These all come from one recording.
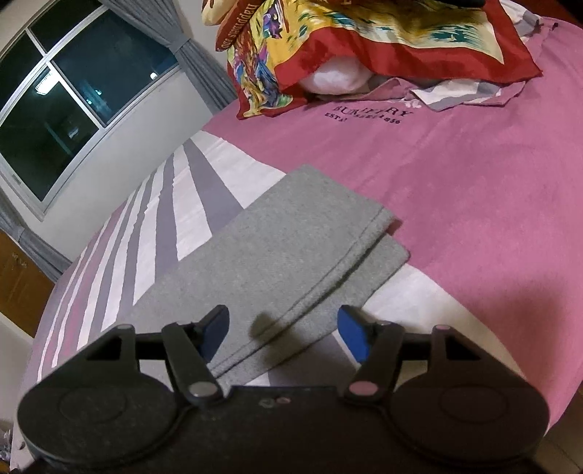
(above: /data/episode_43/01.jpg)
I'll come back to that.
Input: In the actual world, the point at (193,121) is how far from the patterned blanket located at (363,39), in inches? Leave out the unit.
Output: 71.2
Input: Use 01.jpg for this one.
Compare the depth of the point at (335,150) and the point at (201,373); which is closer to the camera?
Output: point at (201,373)
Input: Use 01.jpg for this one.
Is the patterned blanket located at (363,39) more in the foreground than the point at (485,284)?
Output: no
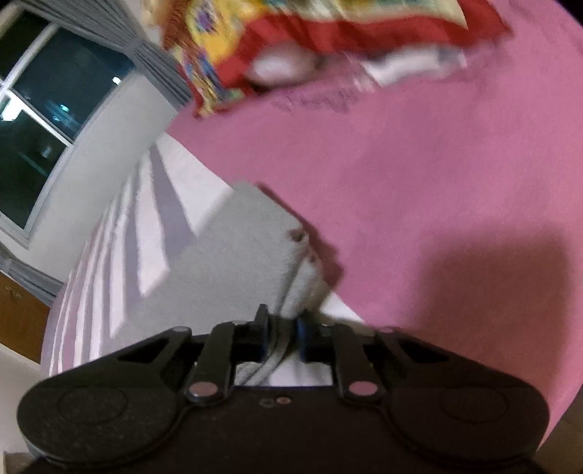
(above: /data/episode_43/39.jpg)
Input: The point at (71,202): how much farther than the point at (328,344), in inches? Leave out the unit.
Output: 56.4
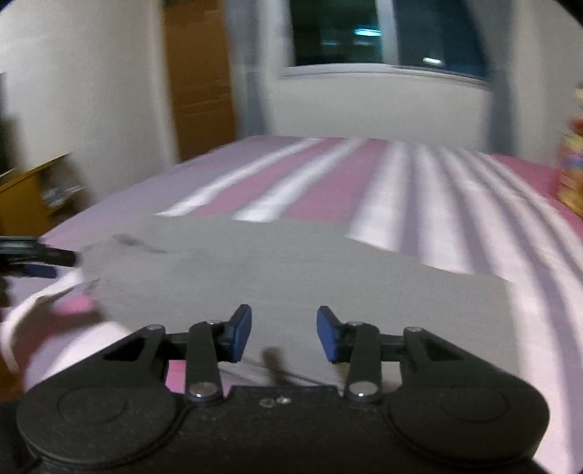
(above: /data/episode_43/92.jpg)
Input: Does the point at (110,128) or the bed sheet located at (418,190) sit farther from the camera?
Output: point at (110,128)
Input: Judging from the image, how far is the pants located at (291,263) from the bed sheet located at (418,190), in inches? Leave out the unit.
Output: 15.0
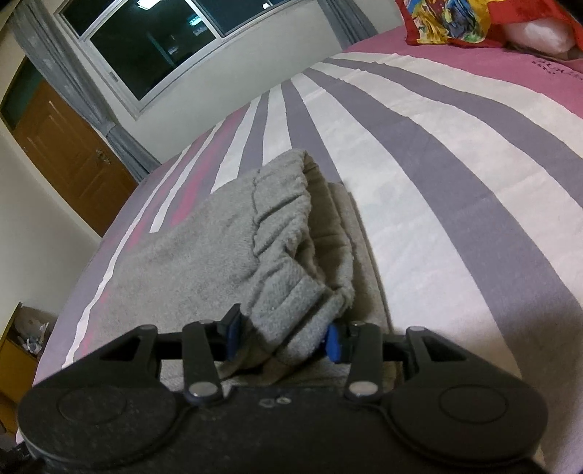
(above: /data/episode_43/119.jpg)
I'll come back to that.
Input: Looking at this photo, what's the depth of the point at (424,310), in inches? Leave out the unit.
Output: 4.5
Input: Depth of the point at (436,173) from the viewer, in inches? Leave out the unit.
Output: 6.6
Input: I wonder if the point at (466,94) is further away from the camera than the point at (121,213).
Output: no
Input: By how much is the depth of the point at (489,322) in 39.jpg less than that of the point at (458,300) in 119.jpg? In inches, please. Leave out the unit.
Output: 0.9
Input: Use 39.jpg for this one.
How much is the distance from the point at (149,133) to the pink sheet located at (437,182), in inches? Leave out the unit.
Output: 79.8
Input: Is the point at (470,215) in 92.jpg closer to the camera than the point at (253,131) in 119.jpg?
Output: yes
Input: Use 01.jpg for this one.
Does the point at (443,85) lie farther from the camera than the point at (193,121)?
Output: no
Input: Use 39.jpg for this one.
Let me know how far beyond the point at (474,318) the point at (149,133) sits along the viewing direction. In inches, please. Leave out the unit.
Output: 62.0
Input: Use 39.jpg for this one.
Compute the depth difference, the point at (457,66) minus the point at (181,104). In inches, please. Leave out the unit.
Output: -57.3
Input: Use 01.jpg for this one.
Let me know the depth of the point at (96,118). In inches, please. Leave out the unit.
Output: 57.7
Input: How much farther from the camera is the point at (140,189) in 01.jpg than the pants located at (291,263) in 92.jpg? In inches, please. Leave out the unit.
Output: 28.0
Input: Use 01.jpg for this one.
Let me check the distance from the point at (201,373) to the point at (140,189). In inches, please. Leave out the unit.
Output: 44.8
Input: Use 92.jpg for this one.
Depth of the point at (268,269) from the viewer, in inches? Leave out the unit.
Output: 11.1
